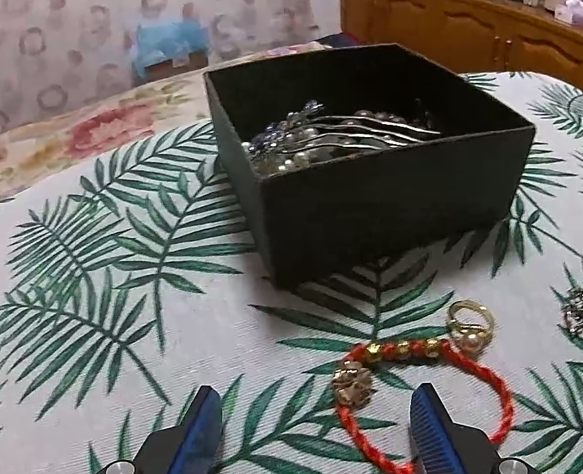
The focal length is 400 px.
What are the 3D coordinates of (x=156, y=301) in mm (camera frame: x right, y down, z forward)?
(-60, 27, 166)

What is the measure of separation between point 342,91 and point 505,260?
14.6 cm

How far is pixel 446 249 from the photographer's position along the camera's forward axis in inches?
6.88

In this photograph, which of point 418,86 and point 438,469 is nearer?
point 438,469

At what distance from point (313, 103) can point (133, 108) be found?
3.444 feet

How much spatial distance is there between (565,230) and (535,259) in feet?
0.122

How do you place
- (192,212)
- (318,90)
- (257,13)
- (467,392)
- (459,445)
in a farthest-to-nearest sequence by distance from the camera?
(257,13)
(318,90)
(192,212)
(467,392)
(459,445)

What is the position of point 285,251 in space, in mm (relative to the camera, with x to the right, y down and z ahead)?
(-2, 6, 150)

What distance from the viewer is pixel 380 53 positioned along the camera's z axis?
0.236 m

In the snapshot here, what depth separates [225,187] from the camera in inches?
8.83

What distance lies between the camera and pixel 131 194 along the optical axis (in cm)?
23.0

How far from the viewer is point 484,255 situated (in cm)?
17.0

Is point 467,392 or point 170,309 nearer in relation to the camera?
point 467,392

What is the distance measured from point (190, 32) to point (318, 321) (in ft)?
6.497

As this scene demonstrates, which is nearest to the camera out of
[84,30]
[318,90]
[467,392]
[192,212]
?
[467,392]

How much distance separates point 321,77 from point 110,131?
941 millimetres

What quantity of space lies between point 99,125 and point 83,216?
38.63 inches

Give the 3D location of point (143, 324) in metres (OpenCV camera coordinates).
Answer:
(-0.063, 0.035, 0.157)

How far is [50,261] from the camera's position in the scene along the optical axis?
0.638 ft

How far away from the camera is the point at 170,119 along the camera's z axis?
999 millimetres

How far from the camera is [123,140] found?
948 millimetres

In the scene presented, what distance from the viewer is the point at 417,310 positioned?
15.1 cm

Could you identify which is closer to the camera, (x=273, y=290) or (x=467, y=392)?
(x=467, y=392)
